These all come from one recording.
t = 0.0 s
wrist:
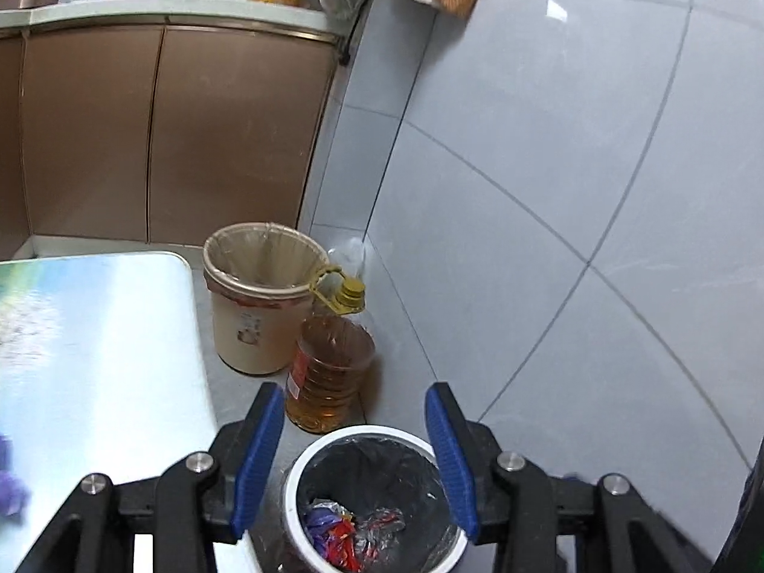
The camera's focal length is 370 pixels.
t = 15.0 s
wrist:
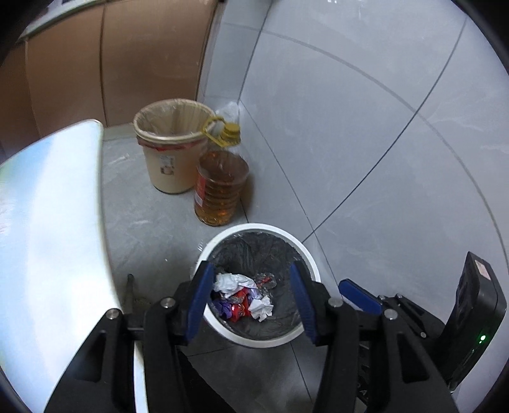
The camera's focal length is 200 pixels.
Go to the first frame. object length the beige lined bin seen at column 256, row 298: 35.8 centimetres
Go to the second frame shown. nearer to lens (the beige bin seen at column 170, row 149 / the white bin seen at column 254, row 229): the white bin
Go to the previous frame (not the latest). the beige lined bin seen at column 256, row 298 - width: 22.4 centimetres
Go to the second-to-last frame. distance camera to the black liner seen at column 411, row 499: 52.0 centimetres
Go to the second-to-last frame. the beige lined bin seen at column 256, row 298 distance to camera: 67.7 centimetres
